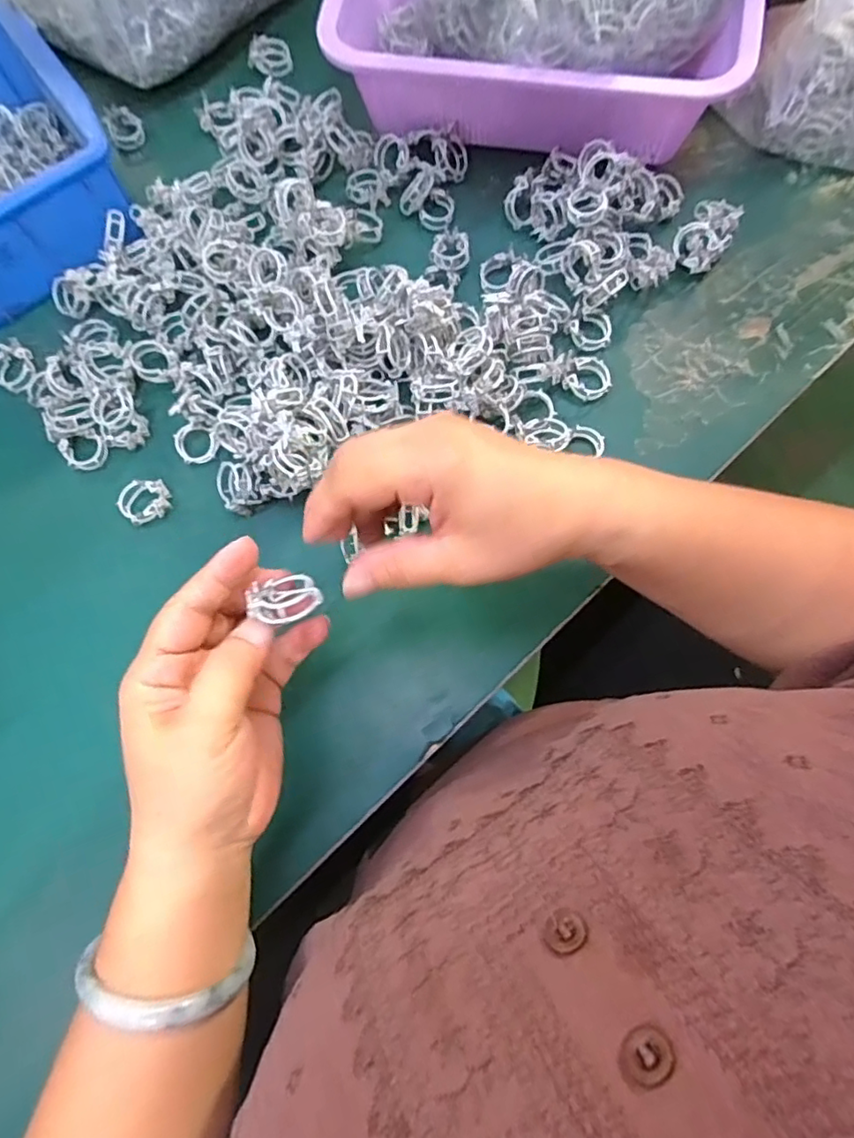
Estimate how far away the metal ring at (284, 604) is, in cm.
25.5
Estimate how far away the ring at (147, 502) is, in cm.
36.3
